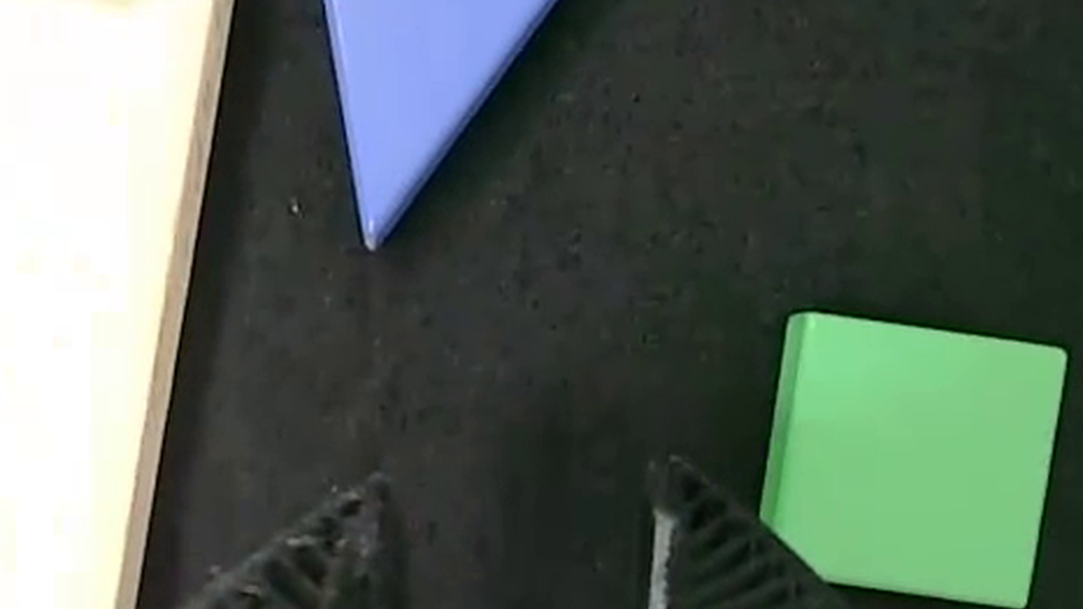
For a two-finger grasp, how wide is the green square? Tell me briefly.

Looks like 36 millimetres.

